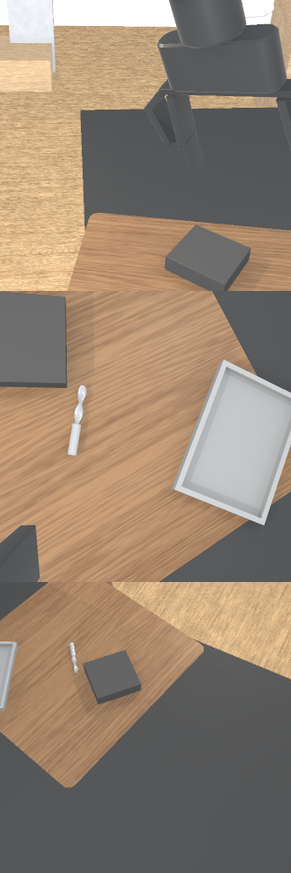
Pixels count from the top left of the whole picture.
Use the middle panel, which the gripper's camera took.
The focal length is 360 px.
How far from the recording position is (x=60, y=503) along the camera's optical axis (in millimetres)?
415

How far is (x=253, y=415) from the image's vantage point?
18.26 inches

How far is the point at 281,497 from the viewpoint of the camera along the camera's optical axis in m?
0.47

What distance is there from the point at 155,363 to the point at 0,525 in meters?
0.26

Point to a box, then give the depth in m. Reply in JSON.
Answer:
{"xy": [15, 340], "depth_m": 0.394}

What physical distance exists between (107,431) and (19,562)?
0.31 metres

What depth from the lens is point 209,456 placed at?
44.8 centimetres

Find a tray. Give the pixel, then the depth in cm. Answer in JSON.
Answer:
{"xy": [239, 443], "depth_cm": 45.7}

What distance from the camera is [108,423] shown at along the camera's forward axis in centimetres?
43.2

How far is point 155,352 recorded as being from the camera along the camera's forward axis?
0.45 m

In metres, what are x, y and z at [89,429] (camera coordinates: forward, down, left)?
(0.427, -0.008, 0.065)

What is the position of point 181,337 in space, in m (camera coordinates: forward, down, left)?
(0.457, -0.126, -0.046)

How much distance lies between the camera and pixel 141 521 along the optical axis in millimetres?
430

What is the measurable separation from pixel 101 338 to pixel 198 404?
5.63 inches

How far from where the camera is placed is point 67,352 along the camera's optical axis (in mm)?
429

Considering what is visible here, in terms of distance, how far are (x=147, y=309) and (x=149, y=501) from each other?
0.775ft
